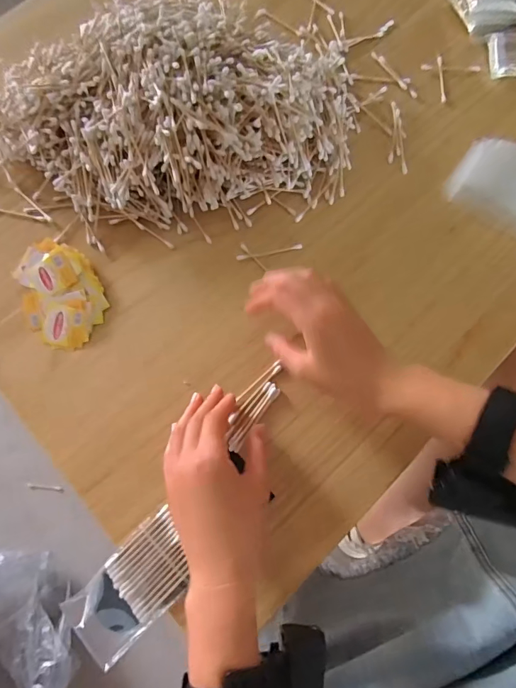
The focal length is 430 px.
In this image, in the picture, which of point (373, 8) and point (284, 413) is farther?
point (373, 8)

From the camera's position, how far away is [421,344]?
1.367ft

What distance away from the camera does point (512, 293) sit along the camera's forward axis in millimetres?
441

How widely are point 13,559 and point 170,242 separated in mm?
728

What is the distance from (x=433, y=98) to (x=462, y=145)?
77 mm

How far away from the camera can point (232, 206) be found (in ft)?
1.573

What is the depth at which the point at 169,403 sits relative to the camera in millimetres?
417

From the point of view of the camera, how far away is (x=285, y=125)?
453 mm

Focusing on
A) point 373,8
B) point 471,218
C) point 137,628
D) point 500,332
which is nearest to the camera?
point 137,628

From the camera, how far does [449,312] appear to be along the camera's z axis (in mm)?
435

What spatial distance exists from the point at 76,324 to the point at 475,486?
1.276 ft

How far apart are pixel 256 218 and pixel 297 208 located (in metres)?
0.048

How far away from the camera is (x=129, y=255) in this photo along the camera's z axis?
1.560ft

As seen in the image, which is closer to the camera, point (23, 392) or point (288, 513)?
point (288, 513)

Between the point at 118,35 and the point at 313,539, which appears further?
the point at 118,35

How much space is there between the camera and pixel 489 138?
502mm

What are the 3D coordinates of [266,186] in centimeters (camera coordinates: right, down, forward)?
(1.0, -17.5, 48.0)

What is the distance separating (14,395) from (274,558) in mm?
294

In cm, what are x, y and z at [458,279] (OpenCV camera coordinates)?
(20.8, -6.7, 44.9)

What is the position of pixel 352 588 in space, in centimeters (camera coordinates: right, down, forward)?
(10.9, 28.1, 49.7)

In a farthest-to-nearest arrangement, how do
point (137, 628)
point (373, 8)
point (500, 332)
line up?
point (373, 8) > point (500, 332) > point (137, 628)

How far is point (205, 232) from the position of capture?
475mm

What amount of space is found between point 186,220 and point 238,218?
0.190ft
